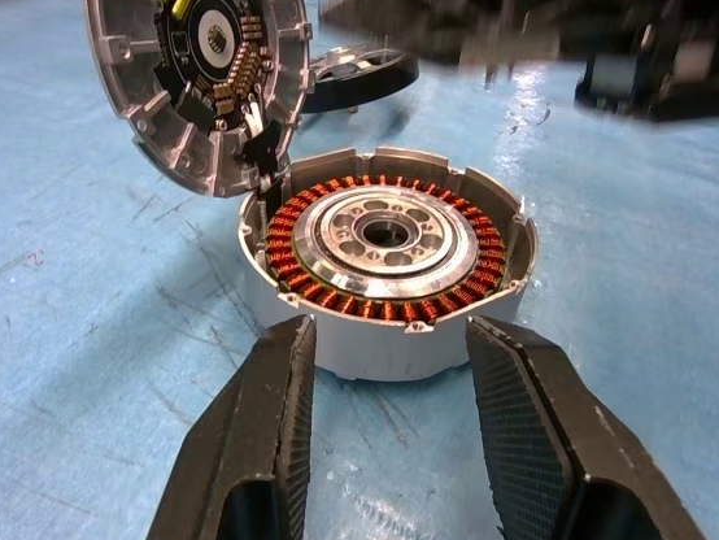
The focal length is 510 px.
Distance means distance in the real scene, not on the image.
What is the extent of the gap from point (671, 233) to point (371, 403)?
162 millimetres

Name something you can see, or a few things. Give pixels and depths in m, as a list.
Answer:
- motor housing (387, 274): 0.153 m

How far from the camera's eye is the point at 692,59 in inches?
4.82

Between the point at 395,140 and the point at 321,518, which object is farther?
the point at 395,140

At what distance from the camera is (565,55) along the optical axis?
0.132 metres

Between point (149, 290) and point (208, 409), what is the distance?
0.411 ft

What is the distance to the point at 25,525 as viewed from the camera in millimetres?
117

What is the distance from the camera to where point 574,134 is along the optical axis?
29.6 centimetres

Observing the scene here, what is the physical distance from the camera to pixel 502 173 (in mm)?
257

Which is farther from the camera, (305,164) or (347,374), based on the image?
(305,164)

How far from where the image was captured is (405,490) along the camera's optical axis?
5.10 inches

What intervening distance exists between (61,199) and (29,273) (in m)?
0.049

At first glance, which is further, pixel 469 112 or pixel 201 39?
pixel 469 112

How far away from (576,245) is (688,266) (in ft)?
0.143

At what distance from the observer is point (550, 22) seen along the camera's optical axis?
0.128m

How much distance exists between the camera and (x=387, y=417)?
0.146 meters

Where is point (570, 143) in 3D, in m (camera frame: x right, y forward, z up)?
(0.116, 0.287, 0.070)

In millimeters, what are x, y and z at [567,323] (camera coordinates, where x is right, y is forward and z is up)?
(72, 180, -19)
